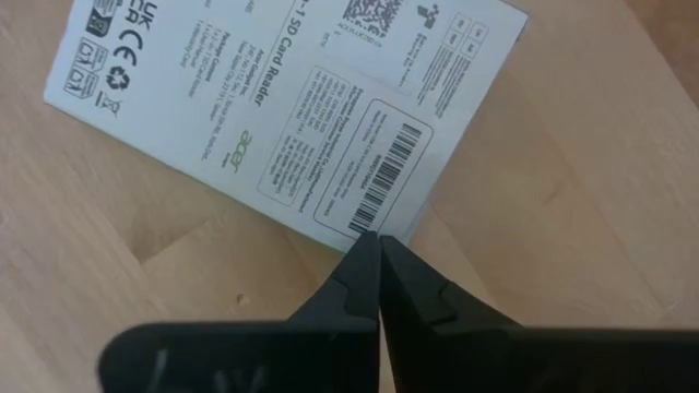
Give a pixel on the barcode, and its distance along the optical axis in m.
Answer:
(367,222), 0.102 m

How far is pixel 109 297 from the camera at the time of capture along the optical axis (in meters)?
0.12

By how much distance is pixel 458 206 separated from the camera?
0.12 metres

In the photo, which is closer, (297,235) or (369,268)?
(369,268)

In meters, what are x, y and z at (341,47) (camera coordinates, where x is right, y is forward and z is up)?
(-0.002, 0.096, 0.041)

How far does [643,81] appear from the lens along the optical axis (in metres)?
0.11

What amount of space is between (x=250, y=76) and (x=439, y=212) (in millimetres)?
70

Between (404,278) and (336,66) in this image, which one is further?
(336,66)

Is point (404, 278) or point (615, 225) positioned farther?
point (615, 225)

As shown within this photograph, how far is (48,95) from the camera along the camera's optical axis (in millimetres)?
99

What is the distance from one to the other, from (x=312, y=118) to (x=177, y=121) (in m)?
0.04

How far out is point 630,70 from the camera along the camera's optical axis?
0.11 meters

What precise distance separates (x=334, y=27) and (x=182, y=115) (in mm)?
48

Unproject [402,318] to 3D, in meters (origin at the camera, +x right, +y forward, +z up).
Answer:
(0.011, 0.073, -0.025)

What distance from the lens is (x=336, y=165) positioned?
100mm

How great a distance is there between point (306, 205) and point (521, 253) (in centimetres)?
7.2

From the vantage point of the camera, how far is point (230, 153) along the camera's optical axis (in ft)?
0.33

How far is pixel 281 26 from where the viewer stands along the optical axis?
9.6cm
